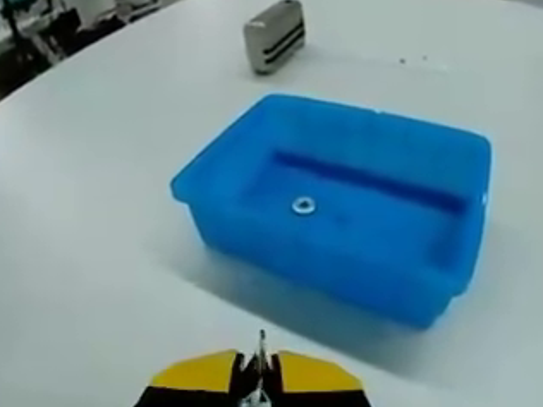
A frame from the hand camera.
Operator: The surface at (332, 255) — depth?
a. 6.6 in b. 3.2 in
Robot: a
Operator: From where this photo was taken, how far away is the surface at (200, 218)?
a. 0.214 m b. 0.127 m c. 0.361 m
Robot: a
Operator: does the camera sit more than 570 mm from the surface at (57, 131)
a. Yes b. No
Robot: b
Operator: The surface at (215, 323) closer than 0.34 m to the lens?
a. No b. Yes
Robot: b
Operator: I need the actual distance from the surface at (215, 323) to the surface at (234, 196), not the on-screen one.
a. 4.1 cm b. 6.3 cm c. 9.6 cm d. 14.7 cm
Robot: c
